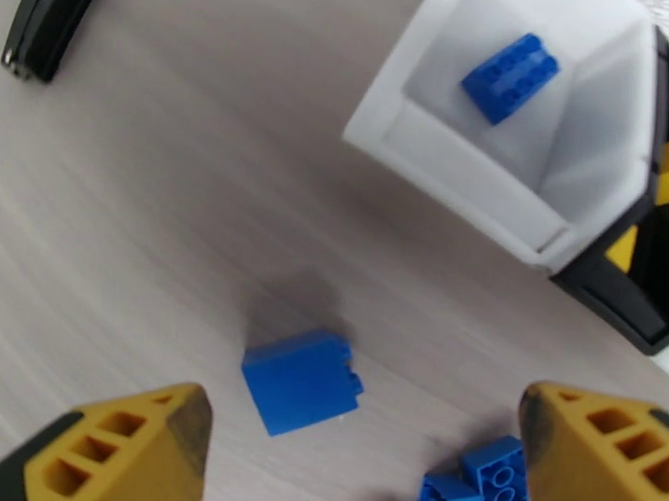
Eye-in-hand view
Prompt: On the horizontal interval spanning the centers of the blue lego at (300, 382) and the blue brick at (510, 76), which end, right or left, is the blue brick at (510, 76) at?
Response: right

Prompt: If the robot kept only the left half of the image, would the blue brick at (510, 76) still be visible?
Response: no

